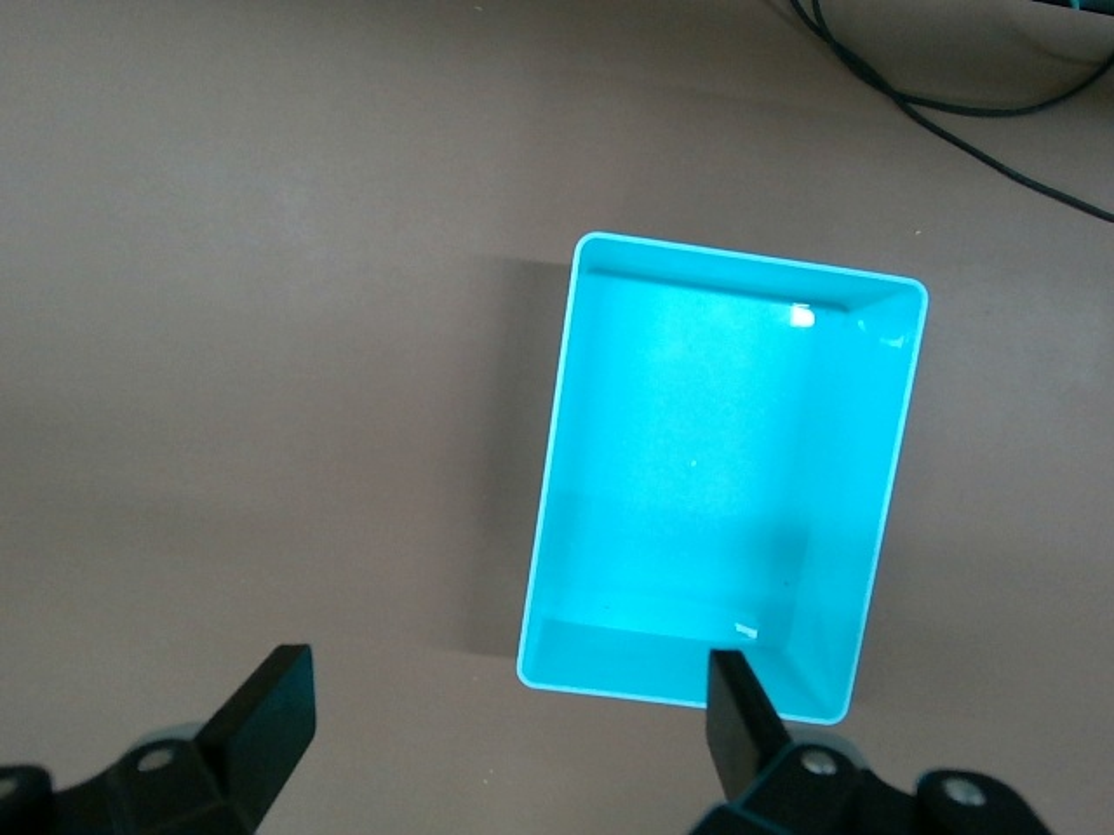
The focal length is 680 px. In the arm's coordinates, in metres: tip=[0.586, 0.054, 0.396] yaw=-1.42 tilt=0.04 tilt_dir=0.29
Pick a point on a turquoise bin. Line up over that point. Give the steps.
Turquoise bin: at (737, 387)
Where the gripper would land: (543, 479)
Gap right in the image ≈ 0.158 m
Gap up in the image ≈ 0.056 m
Image right, in the arm's axes = (cos(yaw), sin(yaw)) = (cos(-1.42), sin(-1.42)) = (0.150, -0.989)
Image up, in the arm's axes = (-sin(yaw), cos(yaw)) = (0.989, 0.150)
Move = gap right × image right + gap up × image up = 0.158 × (0.150, -0.989) + 0.056 × (0.989, 0.150) = (0.079, -0.148) m
Goal = tip + move = (0.586, 0.054) + (0.079, -0.148) = (0.665, -0.094) m
Length of the move = √(0.079² + (-0.148)²) = 0.168 m
Already lined up (within 0.02 m)? 0.168 ≥ 0.02, so no
